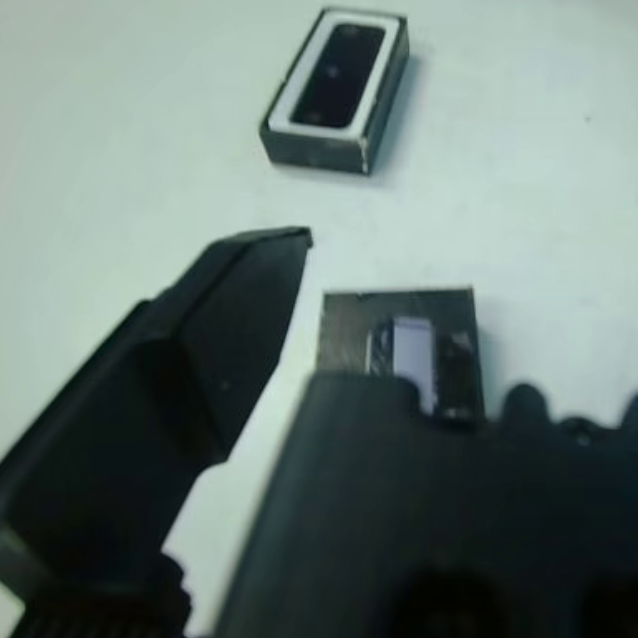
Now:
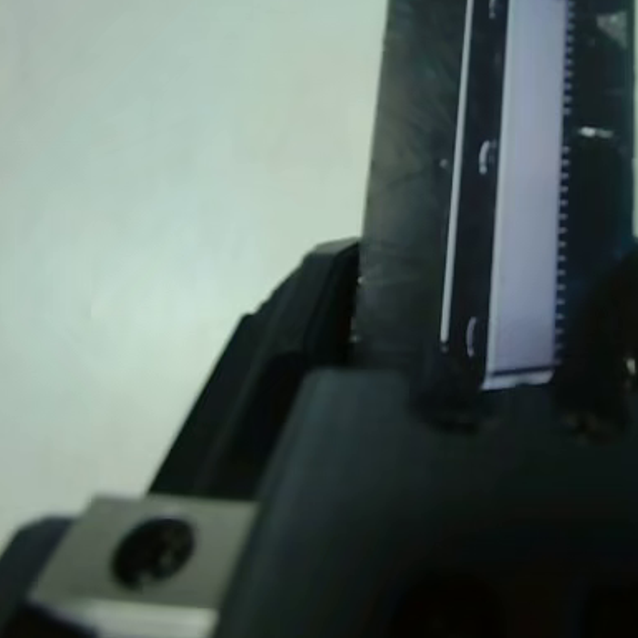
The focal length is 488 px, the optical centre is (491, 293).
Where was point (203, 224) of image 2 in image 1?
[237, 124]
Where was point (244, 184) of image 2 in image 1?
[259, 110]
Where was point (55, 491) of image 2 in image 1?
[157, 211]
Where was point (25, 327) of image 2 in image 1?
[154, 156]
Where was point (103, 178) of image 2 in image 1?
[195, 107]
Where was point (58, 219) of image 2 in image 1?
[173, 120]
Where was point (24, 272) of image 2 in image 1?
[156, 137]
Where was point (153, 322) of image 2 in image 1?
[209, 156]
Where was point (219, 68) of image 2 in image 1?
[256, 66]
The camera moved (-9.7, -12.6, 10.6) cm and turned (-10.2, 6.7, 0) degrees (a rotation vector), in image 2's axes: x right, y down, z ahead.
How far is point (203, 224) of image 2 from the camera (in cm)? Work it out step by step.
Match in image 1: (237, 124)
Lens distortion: small
Corrected for the turn = (237, 124) rotated by (10.2, -6.7, 0) degrees = (132, 1)
Disparity in y = 1 - 224 = -223 px
Pixels from centre = 1 - 293 = -292 px
Depth = (focal length * move down - pixels from centre * move ahead) / disparity = (488 * (-12.6) - (-292) * 10.6) / (-223) = (-6148.8 - (-3095.2)) / (-223) = -3053.6 / (-223) = 13.7 cm
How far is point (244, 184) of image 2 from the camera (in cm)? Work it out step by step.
Match in image 1: (259, 110)
Lens distortion: small
Corrected for the turn = (259, 110) rotated by (10.2, -6.7, 0) degrees = (158, -15)
Disparity in y = -15 - 184 = -199 px
Pixels from centre = -15 - 293 = -308 px
Depth = (focal length * move down - pixels from centre * move ahead) / disparity = (488 * (-12.6) - (-308) * 10.6) / (-199) = (-6148.8 - (-3264.8)) / (-199) = -2884 / (-199) = 14.5 cm
